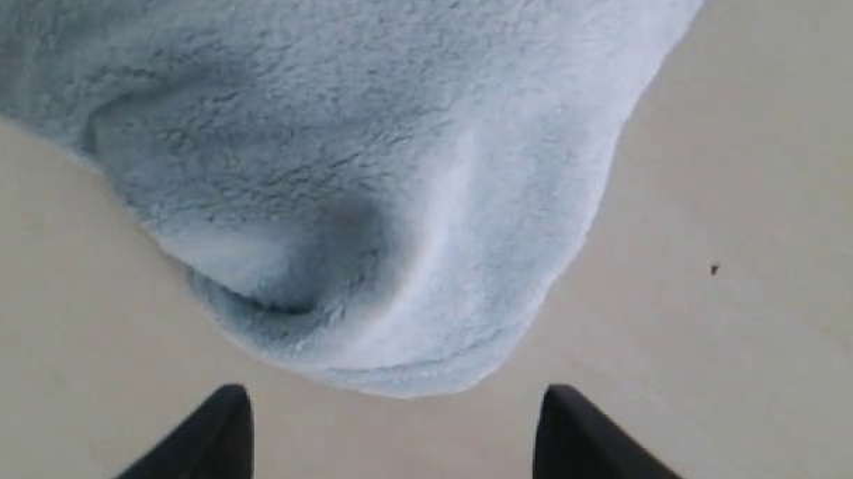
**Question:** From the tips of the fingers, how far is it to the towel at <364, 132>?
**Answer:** roughly 6 cm

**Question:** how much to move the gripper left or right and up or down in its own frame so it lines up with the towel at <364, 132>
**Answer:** 1 cm left, then 5 cm up

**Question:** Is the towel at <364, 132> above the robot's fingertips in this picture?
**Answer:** yes

